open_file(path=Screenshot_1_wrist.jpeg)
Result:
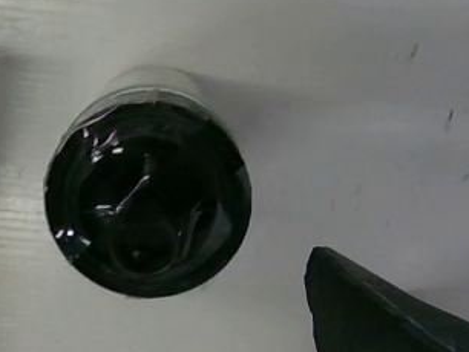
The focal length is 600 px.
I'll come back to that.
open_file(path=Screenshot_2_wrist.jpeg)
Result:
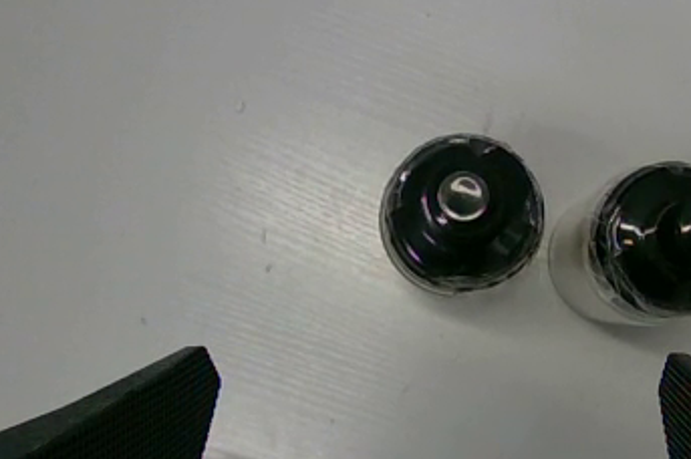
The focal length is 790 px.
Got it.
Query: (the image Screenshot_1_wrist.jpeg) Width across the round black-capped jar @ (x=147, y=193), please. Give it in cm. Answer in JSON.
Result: {"answer_cm": 6.0}
